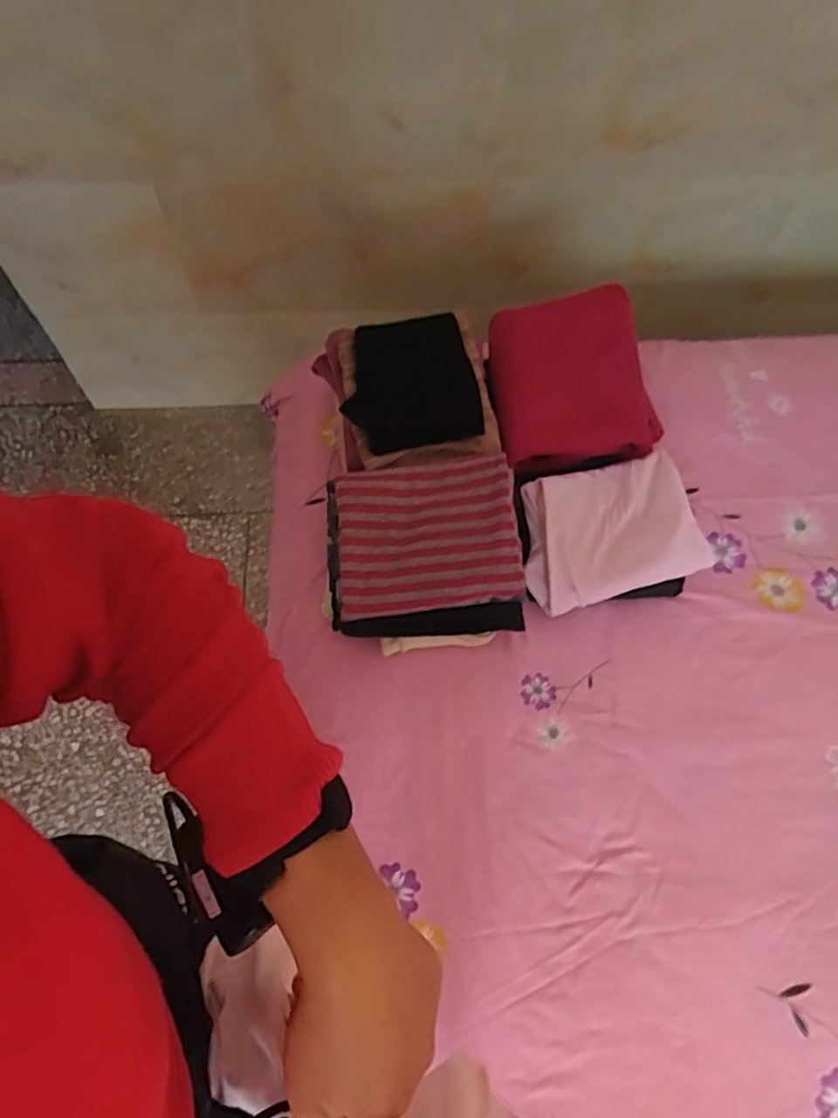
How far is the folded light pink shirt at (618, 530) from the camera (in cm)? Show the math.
Opposite edges: (526, 585), (702, 532)
Physical size ≈ 23.8 cm
Apparent size = √((702 − 526)² + (585 − 532)²) = 184 px
Focal length ≈ 630 px
Distance = focal length × physical size ÷ apparent size = 630 × 23.8 ÷ 184 = 81.5 cm
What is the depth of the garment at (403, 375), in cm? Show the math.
Opposite edges: (339, 408), (478, 384)
Physical size ≈ 18.4 cm
Apparent size = √((478 − 339)² + (408 − 384)²) = 141 px
Distance = focal length × physical size ÷ apparent size = 630 × 18.4 ÷ 141 = 82.2 cm
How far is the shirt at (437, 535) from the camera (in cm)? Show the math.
Opposite edges: (326, 546), (521, 546)
Physical size ≈ 23.0 cm
Apparent size = 521 − 326 = 195 px
Distance = focal length × physical size ÷ apparent size = 630 × 23.0 ÷ 195 = 74.3 cm
